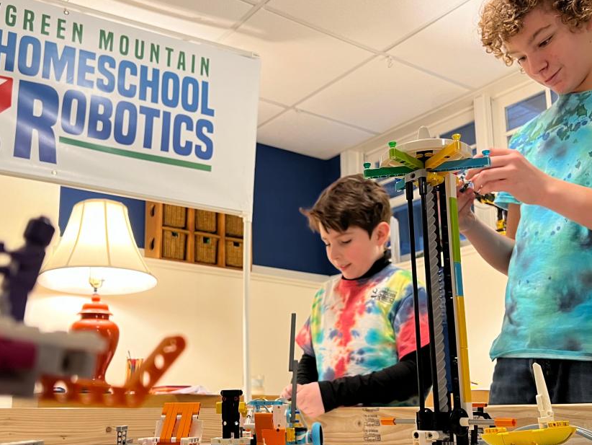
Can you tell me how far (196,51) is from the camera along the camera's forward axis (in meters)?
2.21

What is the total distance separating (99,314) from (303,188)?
2.02 m

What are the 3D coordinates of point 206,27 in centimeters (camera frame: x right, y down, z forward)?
(-41, -88, 292)

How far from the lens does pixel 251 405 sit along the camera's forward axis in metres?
1.01

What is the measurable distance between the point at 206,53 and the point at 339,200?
3.05ft

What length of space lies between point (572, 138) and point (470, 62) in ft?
7.36

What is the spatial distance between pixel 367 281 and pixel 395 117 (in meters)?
2.32

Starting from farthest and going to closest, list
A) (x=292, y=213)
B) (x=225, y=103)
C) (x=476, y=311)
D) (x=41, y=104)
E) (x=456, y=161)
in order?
(x=292, y=213), (x=476, y=311), (x=225, y=103), (x=41, y=104), (x=456, y=161)

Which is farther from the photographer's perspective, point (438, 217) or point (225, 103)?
point (225, 103)

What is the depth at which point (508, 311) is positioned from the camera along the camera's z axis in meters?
1.12

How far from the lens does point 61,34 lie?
1.97 metres

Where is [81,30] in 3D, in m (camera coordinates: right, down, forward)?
(-0.68, -0.60, 2.00)

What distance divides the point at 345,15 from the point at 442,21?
1.41 feet

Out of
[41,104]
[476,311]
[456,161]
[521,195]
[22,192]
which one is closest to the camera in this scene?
[456,161]

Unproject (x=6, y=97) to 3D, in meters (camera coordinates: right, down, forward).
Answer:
(-0.84, -0.36, 1.82)

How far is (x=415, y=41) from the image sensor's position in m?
3.05

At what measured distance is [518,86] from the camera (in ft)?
11.0

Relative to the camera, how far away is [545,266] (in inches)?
42.0

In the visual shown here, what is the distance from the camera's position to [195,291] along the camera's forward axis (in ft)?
10.7

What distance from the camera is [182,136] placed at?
6.95 ft

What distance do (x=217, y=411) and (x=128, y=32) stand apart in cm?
155

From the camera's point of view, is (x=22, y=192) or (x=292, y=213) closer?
(x=22, y=192)

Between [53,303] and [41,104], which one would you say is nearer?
[41,104]
